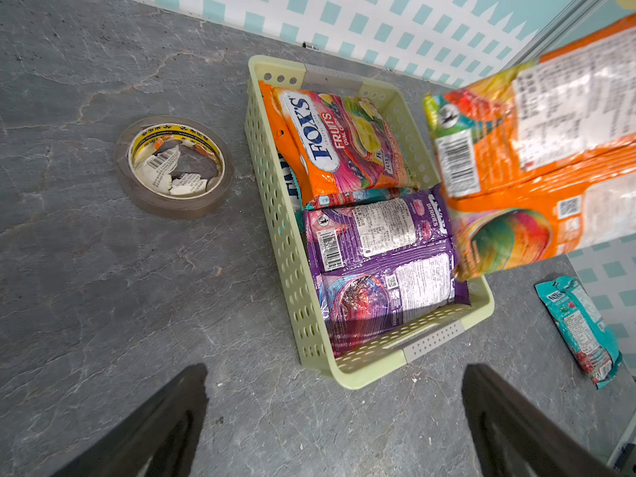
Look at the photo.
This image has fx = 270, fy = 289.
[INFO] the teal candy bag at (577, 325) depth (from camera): 442 millimeters.
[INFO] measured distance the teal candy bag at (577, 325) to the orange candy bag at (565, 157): 468 millimeters.
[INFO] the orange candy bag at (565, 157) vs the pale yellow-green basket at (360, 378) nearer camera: The orange candy bag.
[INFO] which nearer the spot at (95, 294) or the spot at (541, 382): The spot at (95, 294).
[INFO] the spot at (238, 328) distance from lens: 251 millimeters.
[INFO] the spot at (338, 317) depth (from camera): 258 millimeters.
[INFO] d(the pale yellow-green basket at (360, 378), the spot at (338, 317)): 72 millimeters.
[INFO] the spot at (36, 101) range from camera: 251 millimeters.
